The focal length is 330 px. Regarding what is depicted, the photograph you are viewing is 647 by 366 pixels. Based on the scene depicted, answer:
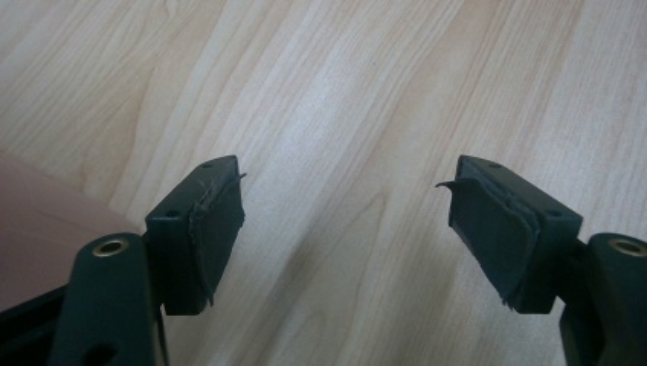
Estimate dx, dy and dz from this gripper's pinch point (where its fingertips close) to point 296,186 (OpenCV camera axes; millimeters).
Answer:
(-21, -1, 22)

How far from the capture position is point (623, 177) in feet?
0.383

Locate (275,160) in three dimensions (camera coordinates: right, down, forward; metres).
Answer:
(-0.020, -0.009, 0.140)

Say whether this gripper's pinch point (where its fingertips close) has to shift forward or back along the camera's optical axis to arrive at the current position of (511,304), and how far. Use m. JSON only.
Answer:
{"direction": "back", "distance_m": 0.034}

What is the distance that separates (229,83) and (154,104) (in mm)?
39

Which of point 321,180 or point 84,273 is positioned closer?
point 84,273

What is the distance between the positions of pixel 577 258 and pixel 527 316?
0.160 ft

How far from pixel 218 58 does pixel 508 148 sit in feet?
0.455

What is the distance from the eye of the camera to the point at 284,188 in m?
0.134

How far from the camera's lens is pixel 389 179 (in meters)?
0.129

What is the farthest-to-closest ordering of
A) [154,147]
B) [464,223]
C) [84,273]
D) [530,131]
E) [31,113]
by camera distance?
[31,113], [154,147], [530,131], [464,223], [84,273]

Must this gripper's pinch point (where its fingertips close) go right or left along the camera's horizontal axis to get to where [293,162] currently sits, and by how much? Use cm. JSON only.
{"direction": "left", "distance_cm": 2.2}

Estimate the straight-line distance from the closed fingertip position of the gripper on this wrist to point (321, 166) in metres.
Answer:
0.028

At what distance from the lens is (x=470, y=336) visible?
0.350 ft

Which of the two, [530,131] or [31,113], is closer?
[530,131]

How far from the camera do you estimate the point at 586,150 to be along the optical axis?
0.122 metres

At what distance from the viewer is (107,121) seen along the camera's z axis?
163 millimetres

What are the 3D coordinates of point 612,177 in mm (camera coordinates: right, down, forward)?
(103, -2, 117)

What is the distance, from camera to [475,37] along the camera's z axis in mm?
147

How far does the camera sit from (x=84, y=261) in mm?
64

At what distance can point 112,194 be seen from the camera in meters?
0.147

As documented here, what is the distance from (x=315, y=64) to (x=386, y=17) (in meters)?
0.042

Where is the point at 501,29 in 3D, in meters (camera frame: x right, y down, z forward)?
(0.079, -0.068, 0.146)

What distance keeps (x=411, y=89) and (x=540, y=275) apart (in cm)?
9.3

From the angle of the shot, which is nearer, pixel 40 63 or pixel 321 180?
pixel 321 180

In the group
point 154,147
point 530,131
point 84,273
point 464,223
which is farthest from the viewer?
point 154,147

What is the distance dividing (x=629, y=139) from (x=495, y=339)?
8.9 centimetres
